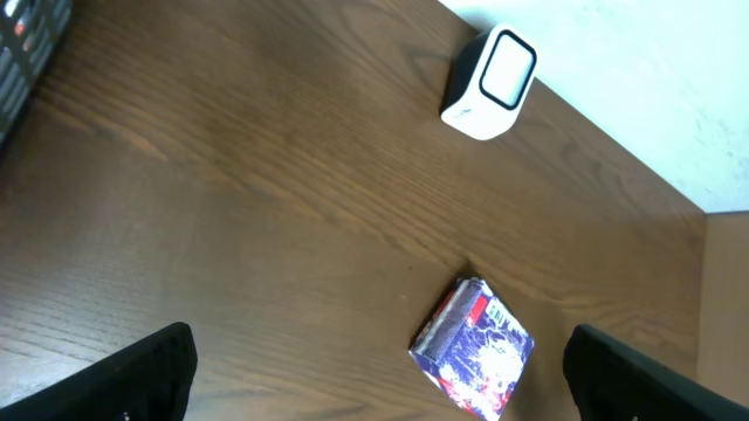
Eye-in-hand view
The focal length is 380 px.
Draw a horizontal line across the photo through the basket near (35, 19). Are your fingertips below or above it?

below

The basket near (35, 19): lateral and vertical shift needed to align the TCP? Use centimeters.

23.9 cm left, then 7.7 cm up

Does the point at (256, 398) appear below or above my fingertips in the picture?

below

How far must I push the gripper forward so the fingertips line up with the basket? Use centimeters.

22.4 cm

